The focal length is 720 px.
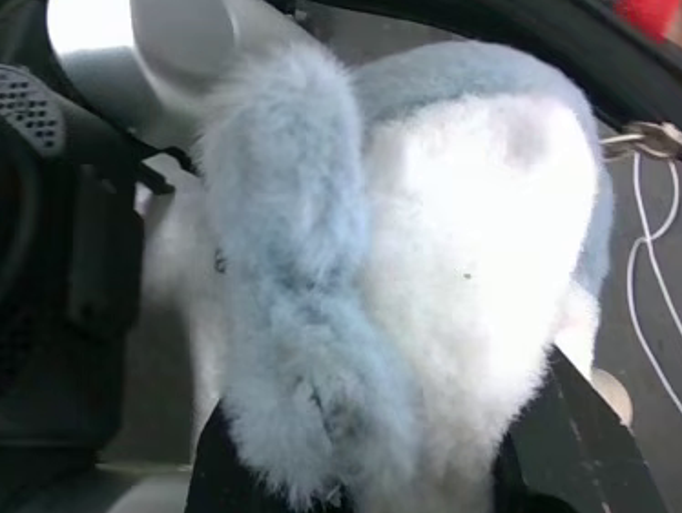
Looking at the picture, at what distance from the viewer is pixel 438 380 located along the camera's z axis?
65mm

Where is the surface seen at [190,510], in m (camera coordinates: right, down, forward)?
(-0.013, 0.022, 0.063)

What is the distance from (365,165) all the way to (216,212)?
0.047 ft

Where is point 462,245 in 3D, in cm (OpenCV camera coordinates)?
(1.1, -0.1, 6.6)

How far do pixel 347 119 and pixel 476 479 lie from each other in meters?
0.034

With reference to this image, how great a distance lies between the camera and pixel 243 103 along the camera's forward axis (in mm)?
62

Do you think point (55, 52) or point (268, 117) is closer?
point (268, 117)

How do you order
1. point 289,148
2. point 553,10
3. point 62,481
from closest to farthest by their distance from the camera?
point 289,148
point 553,10
point 62,481

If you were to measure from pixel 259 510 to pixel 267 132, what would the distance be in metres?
0.032

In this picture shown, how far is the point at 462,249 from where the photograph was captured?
6.6cm

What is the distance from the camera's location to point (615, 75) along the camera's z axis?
0.172 metres

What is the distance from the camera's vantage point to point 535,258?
0.069 metres

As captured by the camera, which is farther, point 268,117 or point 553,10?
point 553,10

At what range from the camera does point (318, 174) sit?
6.1cm

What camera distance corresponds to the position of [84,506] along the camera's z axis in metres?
0.240

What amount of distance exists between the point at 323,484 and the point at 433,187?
0.028 metres

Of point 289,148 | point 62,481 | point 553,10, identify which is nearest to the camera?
point 289,148

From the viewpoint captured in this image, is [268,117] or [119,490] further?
[119,490]

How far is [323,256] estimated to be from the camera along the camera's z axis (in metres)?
0.061

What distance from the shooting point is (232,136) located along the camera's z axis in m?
0.062

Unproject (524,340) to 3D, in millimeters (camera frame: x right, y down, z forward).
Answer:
(17, 8, 68)
